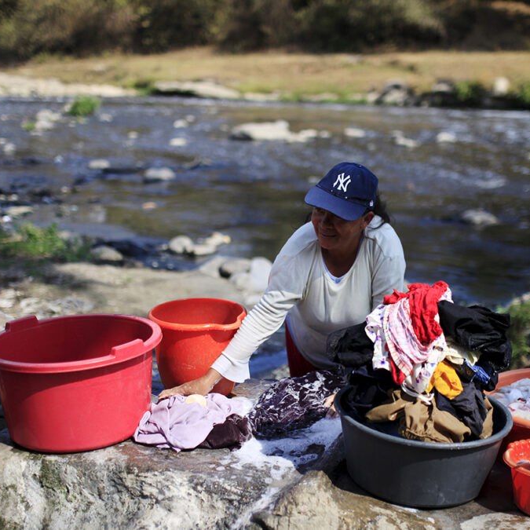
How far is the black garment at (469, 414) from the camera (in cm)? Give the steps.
Edges: (447, 401), (479, 437)
Actual size: about 14.5 cm
Size in pixels = sqrt((479 - 447)^2 + (437 - 401)^2) = 48 px
Focal length: about 640 px
Distance from the camera = focal length * actual size / size in pixels = 640 * 14.5 / 48 = 193.3 cm
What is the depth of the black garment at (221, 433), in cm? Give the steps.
Edges: (199, 448), (247, 418)
Actual size: about 20.6 cm
Size in pixels = sqrt((247 - 199)^2 + (448 - 418)^2) = 57 px
Distance from the camera = focal length * actual size / size in pixels = 640 * 20.6 / 57 = 231.3 cm
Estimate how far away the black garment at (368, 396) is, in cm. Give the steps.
Edges: (341, 409), (389, 371)
Actual size: about 19.6 cm
Size in pixels = sqrt((389 - 341)^2 + (409 - 371)^2) = 61 px
Distance from the camera = focal length * actual size / size in pixels = 640 * 19.6 / 61 = 205.6 cm
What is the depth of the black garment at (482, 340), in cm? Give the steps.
Edges: (480, 306), (481, 390)
Actual size: about 25.3 cm
Size in pixels = sqrt((481 - 480)^2 + (390 - 306)^2) = 84 px
Distance from the camera = focal length * actual size / size in pixels = 640 * 25.3 / 84 = 192.8 cm
